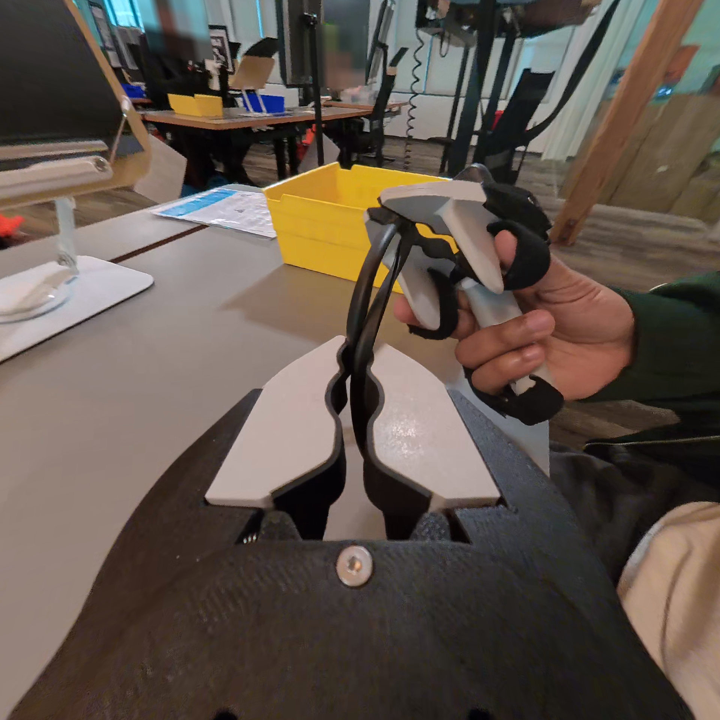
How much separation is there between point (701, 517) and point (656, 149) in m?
4.427

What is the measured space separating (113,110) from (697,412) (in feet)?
1.988

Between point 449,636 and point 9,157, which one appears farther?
point 9,157

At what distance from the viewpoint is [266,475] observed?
0.226 ft

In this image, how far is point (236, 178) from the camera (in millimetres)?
2796

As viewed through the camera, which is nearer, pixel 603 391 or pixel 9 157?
pixel 603 391

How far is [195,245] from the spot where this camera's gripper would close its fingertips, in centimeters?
47.8

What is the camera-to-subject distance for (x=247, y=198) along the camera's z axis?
2.258ft

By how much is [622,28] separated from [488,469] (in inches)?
229.31

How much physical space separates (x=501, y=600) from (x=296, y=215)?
16.52 inches

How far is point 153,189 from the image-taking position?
2291 mm

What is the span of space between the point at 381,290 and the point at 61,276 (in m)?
0.479

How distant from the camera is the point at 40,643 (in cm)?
14.8

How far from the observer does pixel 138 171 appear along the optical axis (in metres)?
0.329

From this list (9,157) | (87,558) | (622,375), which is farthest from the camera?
(9,157)

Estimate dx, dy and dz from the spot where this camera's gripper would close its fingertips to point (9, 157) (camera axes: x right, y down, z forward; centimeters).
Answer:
(-28.2, -15.5, 10.0)

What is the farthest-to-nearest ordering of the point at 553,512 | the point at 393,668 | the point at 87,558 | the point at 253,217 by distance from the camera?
the point at 253,217
the point at 87,558
the point at 553,512
the point at 393,668

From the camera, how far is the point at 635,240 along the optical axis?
2.646 meters

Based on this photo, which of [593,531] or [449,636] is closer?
[449,636]

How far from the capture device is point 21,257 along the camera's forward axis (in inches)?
17.28

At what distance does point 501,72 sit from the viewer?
6.443ft

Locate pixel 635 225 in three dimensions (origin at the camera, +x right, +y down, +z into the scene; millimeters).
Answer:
(2697, -1313, 2958)

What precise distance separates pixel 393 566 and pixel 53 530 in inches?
9.64

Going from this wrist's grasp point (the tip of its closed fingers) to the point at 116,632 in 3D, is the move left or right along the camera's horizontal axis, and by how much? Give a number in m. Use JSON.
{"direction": "left", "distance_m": 0.035}

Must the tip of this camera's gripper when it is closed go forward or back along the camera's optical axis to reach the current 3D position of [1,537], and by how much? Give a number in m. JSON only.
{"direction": "forward", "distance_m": 0.036}

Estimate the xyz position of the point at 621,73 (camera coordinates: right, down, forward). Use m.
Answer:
(2.983, -3.264, 3.440)

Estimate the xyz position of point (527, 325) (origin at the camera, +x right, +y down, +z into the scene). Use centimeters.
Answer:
(8.9, -1.8, 16.0)
